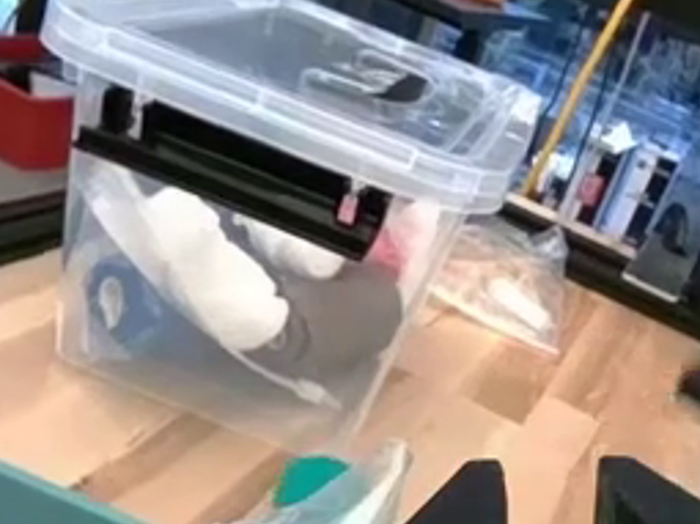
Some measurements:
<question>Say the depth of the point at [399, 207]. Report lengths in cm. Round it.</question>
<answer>The depth is 37 centimeters.</answer>
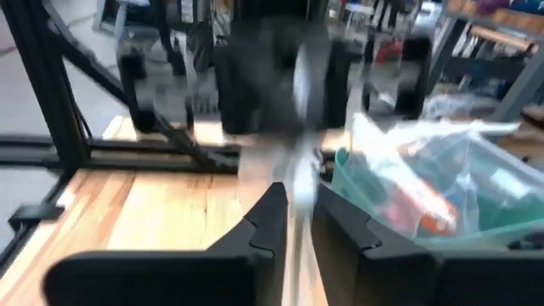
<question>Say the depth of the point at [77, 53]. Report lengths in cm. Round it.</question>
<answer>The depth is 37 centimeters.</answer>
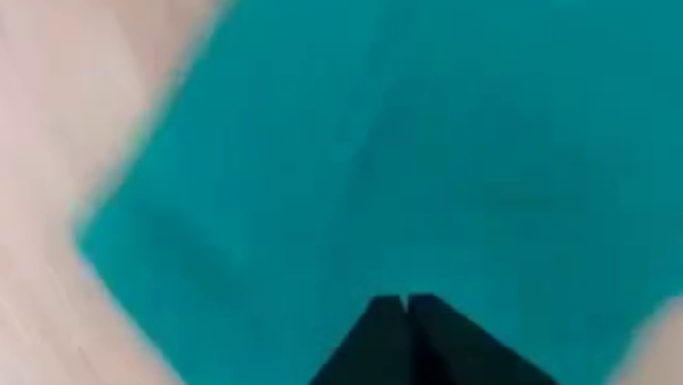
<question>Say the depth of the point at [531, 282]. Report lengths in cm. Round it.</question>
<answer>The depth is 14 centimeters.</answer>
